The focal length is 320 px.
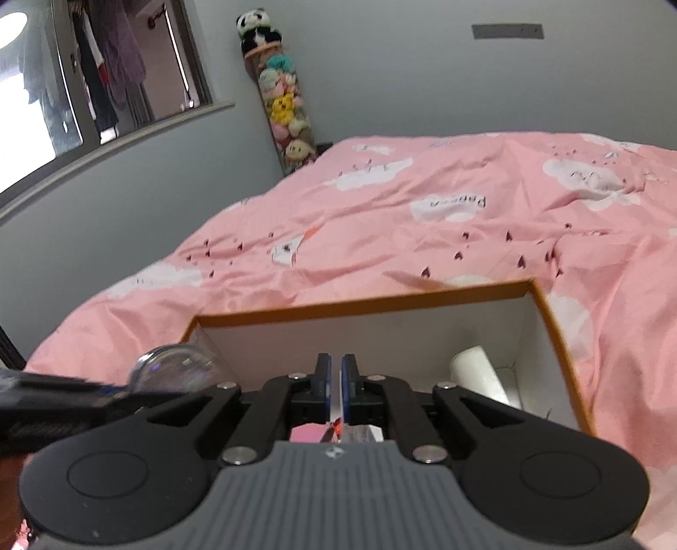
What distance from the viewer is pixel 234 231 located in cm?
70.0

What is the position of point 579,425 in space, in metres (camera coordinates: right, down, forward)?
(0.139, 0.085, 0.132)

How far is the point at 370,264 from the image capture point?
45.3 centimetres

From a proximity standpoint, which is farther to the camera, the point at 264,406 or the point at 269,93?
the point at 269,93

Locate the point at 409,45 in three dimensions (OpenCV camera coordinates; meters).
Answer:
(0.424, -1.372, 1.544)

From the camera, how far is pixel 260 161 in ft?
6.68

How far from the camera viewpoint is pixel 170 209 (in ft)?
4.81

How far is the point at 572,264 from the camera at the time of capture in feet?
0.96

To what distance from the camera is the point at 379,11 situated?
4.826 ft

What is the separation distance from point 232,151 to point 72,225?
107.8cm

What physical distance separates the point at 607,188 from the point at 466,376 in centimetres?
60.6

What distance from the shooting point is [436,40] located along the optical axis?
1.46m

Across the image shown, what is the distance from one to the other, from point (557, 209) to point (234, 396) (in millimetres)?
597

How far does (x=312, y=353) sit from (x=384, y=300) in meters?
0.09

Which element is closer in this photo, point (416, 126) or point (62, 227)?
point (62, 227)

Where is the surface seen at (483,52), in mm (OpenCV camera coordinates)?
(829, -1281, 1392)

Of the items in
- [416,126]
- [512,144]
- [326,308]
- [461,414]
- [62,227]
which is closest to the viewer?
[461,414]

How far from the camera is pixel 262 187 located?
2082mm

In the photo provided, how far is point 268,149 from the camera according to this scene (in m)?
2.10

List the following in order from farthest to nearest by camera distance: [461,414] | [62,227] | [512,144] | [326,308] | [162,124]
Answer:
[162,124] > [62,227] > [512,144] > [326,308] > [461,414]

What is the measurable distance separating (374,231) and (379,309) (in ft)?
1.02

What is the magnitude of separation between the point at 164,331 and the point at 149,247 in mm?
1214
